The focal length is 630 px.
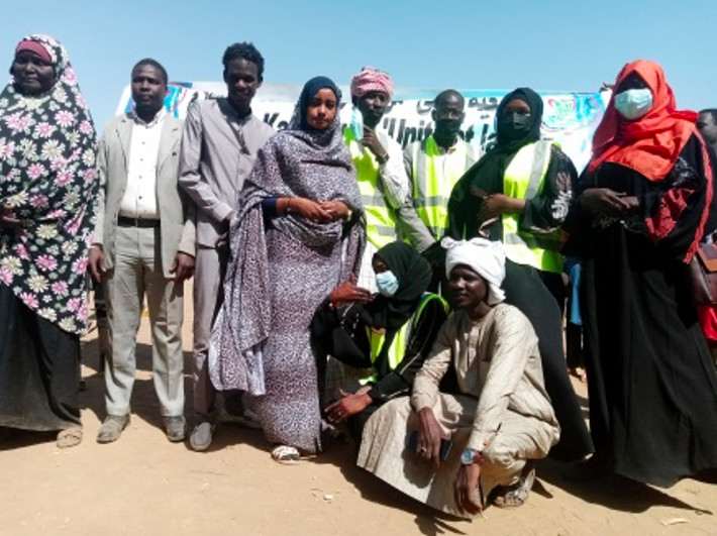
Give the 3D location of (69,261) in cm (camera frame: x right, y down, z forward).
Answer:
(-165, -3, 359)

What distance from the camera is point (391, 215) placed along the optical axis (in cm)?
422

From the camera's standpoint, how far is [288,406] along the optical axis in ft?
11.6

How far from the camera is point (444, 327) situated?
10.9ft

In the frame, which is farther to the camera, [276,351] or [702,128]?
[702,128]

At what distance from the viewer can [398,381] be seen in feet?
11.0

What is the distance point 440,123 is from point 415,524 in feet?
8.76

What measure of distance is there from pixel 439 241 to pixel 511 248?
655 mm

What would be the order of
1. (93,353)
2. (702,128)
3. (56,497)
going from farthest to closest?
1. (93,353)
2. (702,128)
3. (56,497)

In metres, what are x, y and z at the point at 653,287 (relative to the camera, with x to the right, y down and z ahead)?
(1.53, 0.10, 3.27)

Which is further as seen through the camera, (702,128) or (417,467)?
(702,128)

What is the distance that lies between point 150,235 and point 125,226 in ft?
0.52

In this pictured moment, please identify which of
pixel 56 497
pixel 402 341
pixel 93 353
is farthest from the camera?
pixel 93 353

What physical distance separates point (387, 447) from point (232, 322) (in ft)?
3.65

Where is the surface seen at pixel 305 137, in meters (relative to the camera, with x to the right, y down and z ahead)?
(-0.30, -0.74, 3.57)

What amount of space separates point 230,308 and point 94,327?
4172mm

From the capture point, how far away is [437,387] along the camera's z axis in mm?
3227

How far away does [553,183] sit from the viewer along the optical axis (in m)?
3.45

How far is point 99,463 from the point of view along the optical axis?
11.0 feet

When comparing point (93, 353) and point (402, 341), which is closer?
point (402, 341)

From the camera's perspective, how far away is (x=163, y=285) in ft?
12.3

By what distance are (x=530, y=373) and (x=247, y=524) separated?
59.2 inches

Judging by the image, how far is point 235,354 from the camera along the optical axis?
3516mm
